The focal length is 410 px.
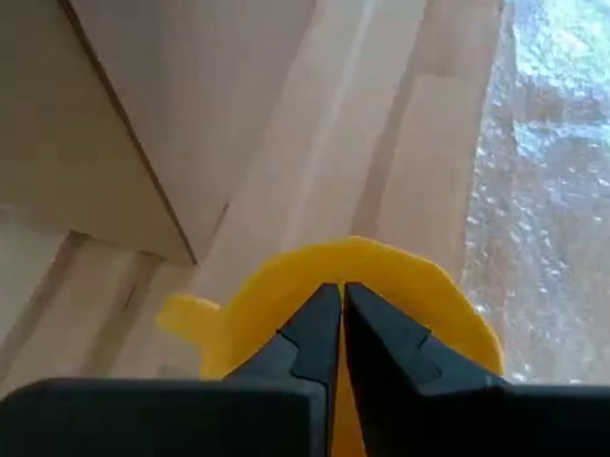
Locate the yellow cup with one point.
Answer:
[404, 298]

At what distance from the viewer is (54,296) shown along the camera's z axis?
0.234m

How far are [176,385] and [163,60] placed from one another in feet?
0.421

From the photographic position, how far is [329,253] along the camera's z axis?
0.134m

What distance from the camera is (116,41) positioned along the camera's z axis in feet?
0.367

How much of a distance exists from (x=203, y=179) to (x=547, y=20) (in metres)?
0.289

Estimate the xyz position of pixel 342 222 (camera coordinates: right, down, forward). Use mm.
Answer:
(22, -3, 246)

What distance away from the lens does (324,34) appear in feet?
1.033

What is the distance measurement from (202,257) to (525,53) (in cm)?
26.8

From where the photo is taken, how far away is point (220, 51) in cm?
17.8

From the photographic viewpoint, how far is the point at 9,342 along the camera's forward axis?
0.223 metres

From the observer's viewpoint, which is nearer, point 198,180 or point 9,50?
point 9,50

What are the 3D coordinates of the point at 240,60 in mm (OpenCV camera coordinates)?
(-32, -84, 205)

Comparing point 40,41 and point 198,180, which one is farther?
point 198,180

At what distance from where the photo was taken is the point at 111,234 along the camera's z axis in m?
0.228

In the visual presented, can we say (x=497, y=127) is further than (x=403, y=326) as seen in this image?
Yes

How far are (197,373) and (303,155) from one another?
0.145 meters

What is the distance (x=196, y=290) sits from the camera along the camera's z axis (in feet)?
0.761
